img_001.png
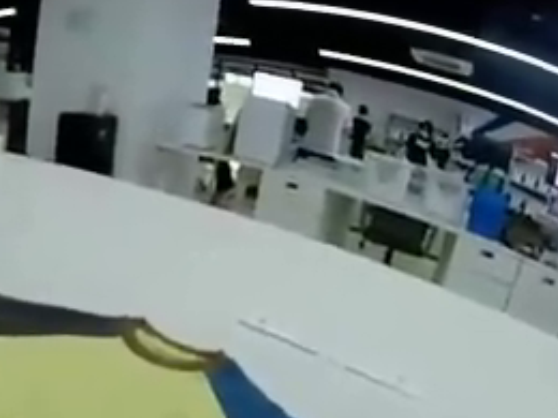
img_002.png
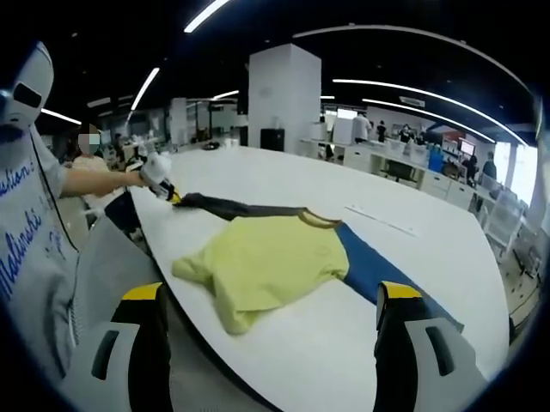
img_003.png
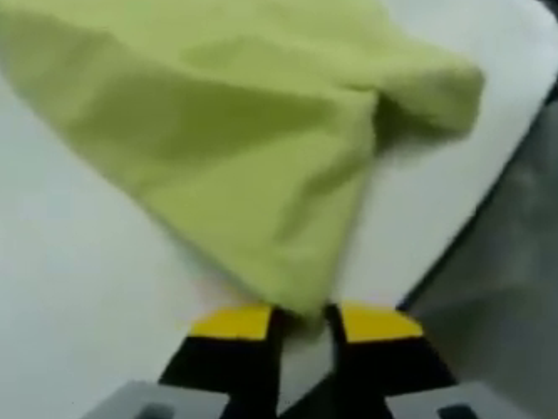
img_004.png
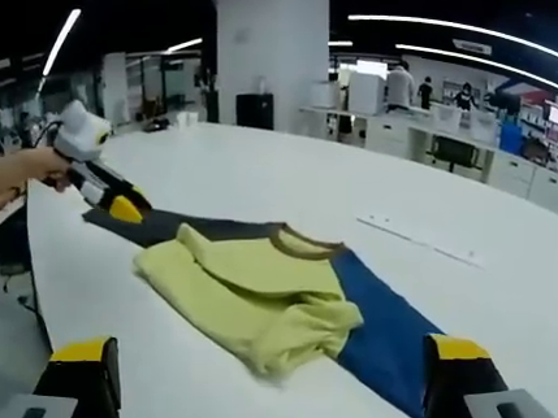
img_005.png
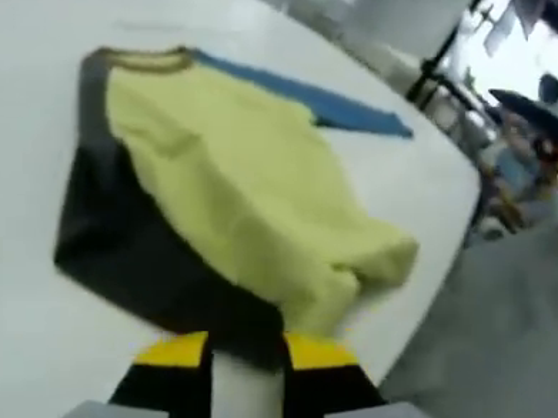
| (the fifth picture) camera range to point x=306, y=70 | 0.56 meters |
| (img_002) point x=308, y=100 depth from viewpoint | 2.90 meters |
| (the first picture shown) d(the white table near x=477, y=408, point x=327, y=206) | 2.12 meters |
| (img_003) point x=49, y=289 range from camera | 0.11 meters |
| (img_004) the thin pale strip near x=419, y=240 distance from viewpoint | 0.48 meters |
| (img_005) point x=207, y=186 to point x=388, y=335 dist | 0.19 meters |
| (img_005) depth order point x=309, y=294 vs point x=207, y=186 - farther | point x=207, y=186 |
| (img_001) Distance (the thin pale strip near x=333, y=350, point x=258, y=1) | 5.19 meters |
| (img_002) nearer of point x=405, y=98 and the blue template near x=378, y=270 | the blue template near x=378, y=270 |
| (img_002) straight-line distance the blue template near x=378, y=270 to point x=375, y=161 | 2.53 meters |
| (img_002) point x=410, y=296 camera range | 0.07 meters |
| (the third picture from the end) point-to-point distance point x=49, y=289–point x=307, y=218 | 0.10 meters |
